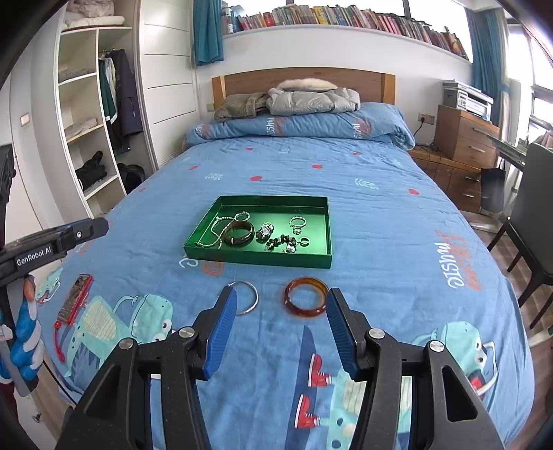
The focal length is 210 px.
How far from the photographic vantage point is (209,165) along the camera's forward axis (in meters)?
0.902

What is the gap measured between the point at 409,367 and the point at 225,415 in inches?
10.28

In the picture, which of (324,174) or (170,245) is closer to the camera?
(170,245)

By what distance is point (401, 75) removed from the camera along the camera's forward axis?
117.5 centimetres

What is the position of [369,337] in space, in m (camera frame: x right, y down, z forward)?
(0.035, 0.041, 0.074)

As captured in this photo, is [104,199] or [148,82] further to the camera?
[104,199]

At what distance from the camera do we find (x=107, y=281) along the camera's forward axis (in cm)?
38.5

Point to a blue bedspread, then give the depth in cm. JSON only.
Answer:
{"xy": [380, 222], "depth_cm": 49.9}

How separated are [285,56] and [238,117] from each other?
0.760 meters

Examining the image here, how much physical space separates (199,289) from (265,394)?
22.3cm

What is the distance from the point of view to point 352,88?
1.333 metres

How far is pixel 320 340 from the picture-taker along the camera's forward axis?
280 mm

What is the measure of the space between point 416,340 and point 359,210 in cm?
37.2

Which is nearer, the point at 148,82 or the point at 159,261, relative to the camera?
the point at 159,261

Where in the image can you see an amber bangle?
(307,301)

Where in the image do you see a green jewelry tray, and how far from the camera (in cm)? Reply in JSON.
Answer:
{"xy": [258, 258], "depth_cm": 39.5}

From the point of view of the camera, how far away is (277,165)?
831 mm

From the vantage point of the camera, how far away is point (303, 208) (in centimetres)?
55.5

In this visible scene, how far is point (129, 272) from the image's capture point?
404 millimetres

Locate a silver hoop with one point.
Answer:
(246, 297)

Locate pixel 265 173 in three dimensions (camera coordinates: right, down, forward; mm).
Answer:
(-58, -229, 763)
